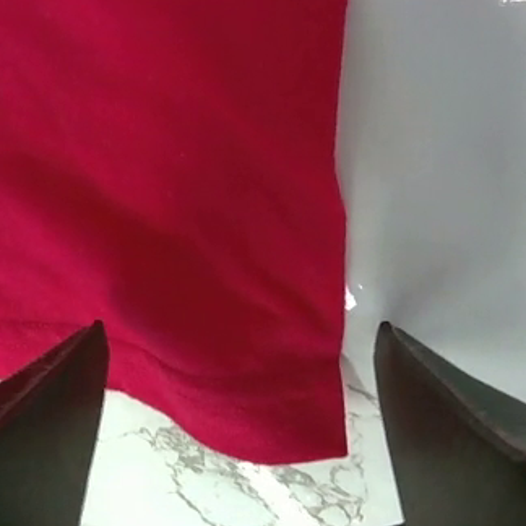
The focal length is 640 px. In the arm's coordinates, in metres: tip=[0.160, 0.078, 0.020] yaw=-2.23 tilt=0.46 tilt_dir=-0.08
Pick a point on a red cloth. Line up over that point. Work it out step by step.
Red cloth: at (34, 90)
Where the gripper would land: (245, 326)
Gap right in the image ~ -0.050 m
Gap up in the image ~ 0.053 m
Image right, in the arm's axes = (cos(yaw), sin(yaw)) = (cos(-2.23), sin(-2.23)) = (-0.612, -0.790)
Image up, in the arm's axes = (-sin(yaw), cos(yaw)) = (0.790, -0.612)
Move = gap right * image right + gap up * image up = -0.050 * (-0.612, -0.790) + 0.053 * (0.790, -0.612) = (0.072, 0.007) m
New position = tip + move = (0.160, 0.078) + (0.072, 0.007) = (0.232, 0.085) m
Distance to move = sqrt(0.072**2 + 0.007**2) = 0.072 m
Lined up already (within 0.02 m)? 0.072 >= 0.02, so no
